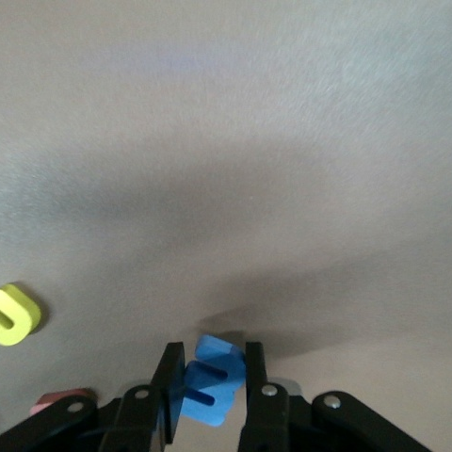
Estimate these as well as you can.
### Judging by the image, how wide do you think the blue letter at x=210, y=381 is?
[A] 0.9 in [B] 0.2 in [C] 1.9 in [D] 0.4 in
[A]

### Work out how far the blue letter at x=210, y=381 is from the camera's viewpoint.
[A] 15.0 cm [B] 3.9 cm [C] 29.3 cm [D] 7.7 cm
[A]

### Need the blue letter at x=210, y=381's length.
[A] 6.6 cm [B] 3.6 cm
[B]

